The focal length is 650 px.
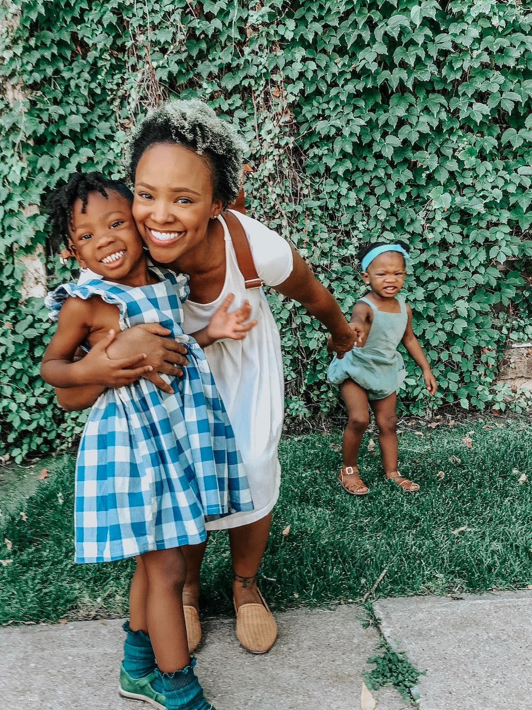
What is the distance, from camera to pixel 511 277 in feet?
14.6

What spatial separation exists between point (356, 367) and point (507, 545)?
3.82 feet

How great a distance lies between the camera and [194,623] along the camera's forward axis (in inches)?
90.5

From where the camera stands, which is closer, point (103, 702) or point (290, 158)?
point (103, 702)

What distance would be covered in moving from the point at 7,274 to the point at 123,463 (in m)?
2.61

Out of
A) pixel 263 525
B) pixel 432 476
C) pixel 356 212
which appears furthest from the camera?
pixel 356 212

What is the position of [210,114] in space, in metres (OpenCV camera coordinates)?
(-0.17, -0.73, 1.97)

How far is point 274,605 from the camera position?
2.52 meters

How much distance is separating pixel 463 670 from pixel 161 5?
3.74 meters

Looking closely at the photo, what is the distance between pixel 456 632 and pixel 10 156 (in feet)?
11.2

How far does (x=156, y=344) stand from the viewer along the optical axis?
1.78 meters

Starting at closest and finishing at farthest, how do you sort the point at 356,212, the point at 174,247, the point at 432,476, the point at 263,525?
the point at 174,247
the point at 263,525
the point at 432,476
the point at 356,212

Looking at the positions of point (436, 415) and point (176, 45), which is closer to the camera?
point (176, 45)

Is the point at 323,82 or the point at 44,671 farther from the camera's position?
the point at 323,82

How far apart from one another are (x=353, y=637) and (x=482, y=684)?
17.8 inches

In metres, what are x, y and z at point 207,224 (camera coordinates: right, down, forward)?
(-0.18, -0.40, 2.00)

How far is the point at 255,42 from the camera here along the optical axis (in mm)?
3887

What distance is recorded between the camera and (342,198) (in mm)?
4204

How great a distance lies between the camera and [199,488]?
187cm

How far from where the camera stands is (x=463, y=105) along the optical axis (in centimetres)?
404

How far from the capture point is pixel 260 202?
4160 millimetres

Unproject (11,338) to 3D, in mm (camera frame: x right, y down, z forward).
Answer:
(-1560, -100, 3939)

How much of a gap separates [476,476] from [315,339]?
52.6 inches
